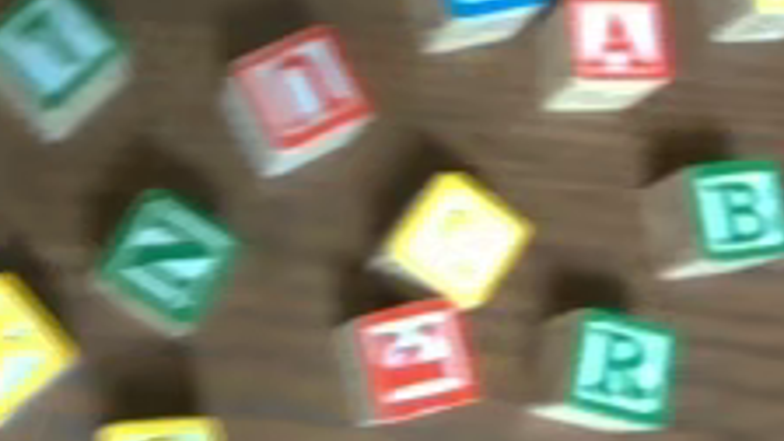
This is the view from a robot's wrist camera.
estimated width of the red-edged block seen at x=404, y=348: 3 cm
